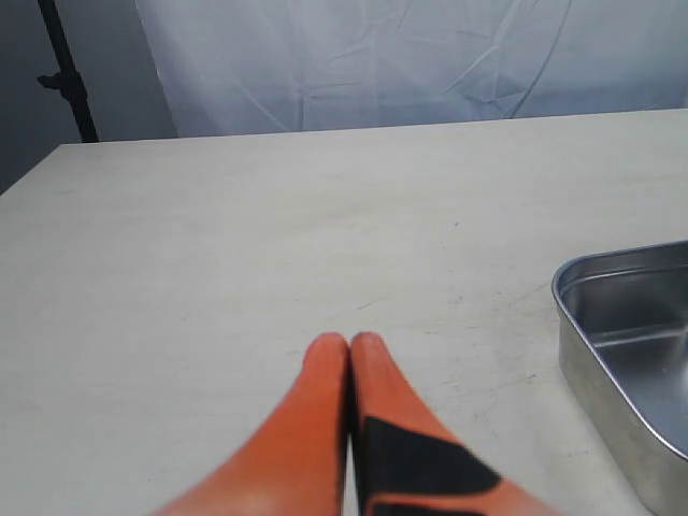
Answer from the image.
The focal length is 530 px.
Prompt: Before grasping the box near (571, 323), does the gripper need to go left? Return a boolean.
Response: false

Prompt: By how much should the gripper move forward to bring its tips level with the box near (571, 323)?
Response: ~14.4 centimeters

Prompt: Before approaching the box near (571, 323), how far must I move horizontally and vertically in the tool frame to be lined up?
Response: right 11.8 centimeters, then down 7.0 centimeters

